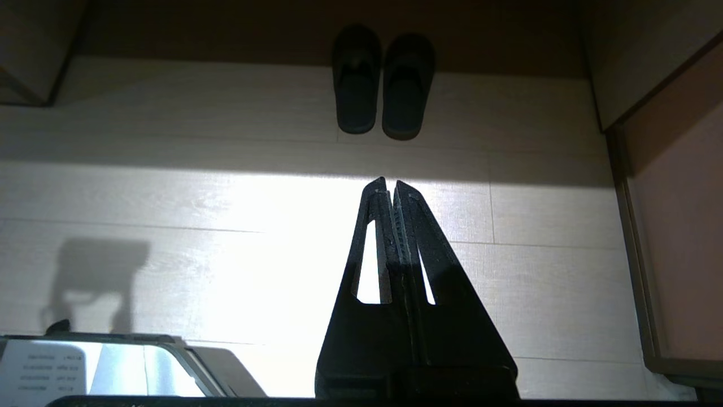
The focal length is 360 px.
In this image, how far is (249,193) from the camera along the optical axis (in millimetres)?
707

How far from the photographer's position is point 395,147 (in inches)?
29.25

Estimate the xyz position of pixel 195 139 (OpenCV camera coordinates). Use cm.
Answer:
(-34.4, -13.2, 74.5)

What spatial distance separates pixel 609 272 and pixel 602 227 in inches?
3.36

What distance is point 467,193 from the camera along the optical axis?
2.334ft

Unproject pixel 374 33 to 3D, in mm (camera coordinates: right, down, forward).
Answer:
(29, -394, 840)

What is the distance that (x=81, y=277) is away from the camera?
0.65 meters

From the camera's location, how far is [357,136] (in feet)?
2.46

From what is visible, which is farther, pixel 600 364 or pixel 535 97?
pixel 535 97

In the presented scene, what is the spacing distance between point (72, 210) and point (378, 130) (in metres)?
0.62

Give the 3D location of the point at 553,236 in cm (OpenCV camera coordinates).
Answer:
(36.1, 6.1, 68.4)

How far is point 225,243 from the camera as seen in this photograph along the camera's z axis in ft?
2.21

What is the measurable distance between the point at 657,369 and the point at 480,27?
76.2 centimetres

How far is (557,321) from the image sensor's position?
0.63 metres

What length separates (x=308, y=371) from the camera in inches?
23.63

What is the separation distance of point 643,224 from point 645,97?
0.749 ft

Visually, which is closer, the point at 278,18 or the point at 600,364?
the point at 600,364

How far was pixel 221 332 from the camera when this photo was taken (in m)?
0.62

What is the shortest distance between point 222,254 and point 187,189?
155 mm

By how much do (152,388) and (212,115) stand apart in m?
0.55

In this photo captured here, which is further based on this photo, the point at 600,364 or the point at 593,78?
the point at 593,78
